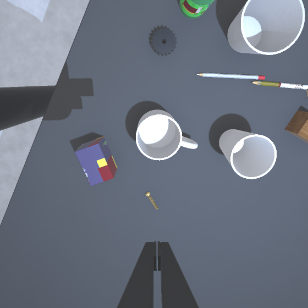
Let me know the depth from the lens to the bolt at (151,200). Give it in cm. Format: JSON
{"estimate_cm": 54.7}
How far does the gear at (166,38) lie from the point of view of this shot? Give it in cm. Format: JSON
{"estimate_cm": 45.2}
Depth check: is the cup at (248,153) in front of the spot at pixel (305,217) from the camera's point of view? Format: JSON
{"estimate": true}
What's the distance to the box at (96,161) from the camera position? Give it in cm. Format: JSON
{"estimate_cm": 46.7}
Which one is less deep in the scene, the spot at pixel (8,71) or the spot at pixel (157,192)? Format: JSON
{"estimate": "spot at pixel (157,192)"}
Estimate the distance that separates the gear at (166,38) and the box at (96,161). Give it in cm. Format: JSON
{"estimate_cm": 24.7}
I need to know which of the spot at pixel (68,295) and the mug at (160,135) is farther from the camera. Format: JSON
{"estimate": "spot at pixel (68,295)"}
